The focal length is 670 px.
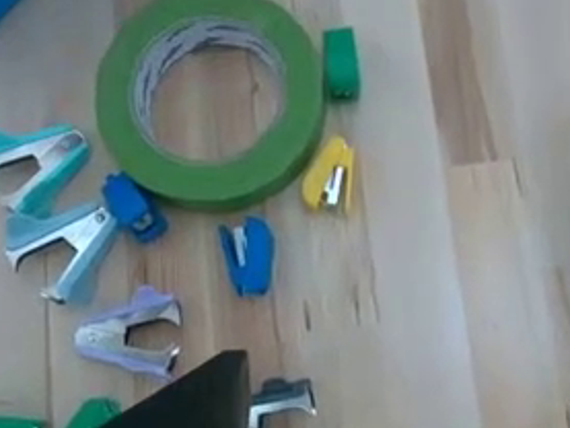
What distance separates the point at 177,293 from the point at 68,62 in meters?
0.150

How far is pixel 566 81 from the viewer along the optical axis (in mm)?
360

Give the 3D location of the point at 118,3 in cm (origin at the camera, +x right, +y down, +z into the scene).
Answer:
(-9.5, -12.1, 40.9)

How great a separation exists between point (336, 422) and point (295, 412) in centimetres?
2.2

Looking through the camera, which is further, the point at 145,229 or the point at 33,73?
the point at 33,73

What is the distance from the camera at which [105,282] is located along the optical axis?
1.204 ft

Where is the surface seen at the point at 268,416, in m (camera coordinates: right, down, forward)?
(-0.008, 0.104, 0.337)

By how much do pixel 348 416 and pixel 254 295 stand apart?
8.0 cm

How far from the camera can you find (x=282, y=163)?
0.344 metres

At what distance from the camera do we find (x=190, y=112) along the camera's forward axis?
0.386m

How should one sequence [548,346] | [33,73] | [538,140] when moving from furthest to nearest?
[33,73] → [538,140] → [548,346]

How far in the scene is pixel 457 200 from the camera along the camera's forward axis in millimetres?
352

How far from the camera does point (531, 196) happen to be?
34.7cm

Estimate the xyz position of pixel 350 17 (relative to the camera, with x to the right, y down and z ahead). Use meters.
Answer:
(0.039, -0.111, 0.387)

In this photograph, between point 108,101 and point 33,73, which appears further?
point 33,73

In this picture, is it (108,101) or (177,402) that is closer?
(177,402)

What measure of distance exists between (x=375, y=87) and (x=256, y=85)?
67 millimetres

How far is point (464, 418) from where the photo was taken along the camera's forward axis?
32.3 cm

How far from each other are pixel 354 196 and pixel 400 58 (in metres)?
0.084

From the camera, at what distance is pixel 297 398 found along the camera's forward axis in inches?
12.46

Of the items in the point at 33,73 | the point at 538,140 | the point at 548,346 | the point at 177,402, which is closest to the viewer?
the point at 177,402

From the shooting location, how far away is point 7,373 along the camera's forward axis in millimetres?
362

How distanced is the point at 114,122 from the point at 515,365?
0.795 feet
